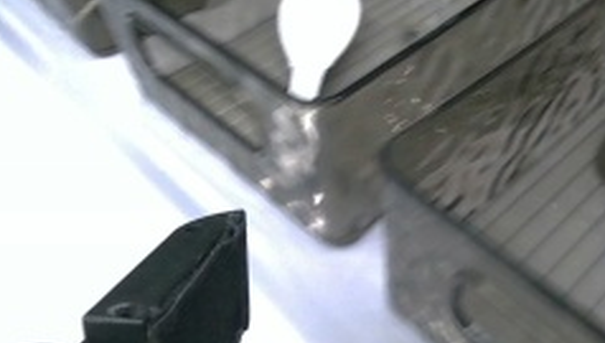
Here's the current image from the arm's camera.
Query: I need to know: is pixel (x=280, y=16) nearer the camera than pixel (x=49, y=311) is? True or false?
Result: false
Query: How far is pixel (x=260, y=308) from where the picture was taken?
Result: 0.205 m
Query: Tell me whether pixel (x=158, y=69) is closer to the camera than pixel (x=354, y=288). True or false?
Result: false
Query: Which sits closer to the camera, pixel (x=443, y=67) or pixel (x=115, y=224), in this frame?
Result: pixel (x=443, y=67)
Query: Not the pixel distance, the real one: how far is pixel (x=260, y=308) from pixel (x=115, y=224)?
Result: 0.078 m
